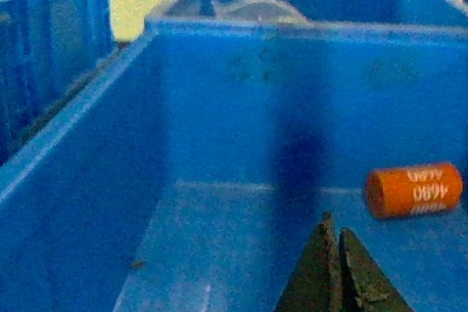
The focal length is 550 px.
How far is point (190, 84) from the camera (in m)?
0.513
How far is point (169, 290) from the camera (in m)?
0.411
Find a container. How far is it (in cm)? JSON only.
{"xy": [187, 235], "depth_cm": 47.2}
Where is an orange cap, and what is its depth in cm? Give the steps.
Pixel: (422, 188)
Opposite edges: (365, 195), (463, 185)
Apparent size = √((463 - 365)² + (195 - 185)²) = 99 px
True size ≈ 8.9 cm
Depth = focal length · true size / apparent size = 550 · 8.9 / 99 = 49.4 cm
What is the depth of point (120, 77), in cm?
38.9
